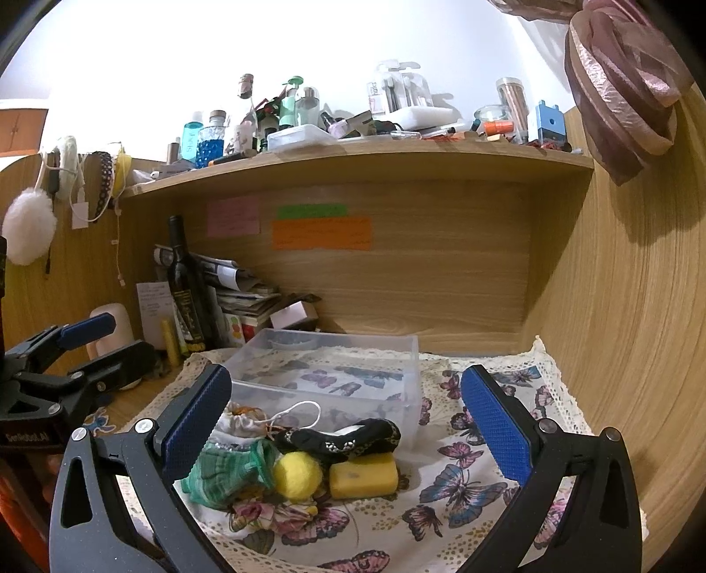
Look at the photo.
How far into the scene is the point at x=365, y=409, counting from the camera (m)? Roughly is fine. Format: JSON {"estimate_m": 0.26}
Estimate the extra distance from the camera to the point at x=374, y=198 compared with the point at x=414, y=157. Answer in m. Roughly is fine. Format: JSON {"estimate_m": 0.19}
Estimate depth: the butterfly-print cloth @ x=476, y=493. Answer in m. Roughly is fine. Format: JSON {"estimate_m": 0.18}
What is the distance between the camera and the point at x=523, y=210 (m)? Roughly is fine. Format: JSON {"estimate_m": 0.40}
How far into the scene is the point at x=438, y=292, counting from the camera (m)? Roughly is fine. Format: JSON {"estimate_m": 0.48}
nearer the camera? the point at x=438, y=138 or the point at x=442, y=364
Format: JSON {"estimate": "point at x=438, y=138"}
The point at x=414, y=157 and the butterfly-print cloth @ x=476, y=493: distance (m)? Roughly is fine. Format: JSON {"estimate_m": 0.35}
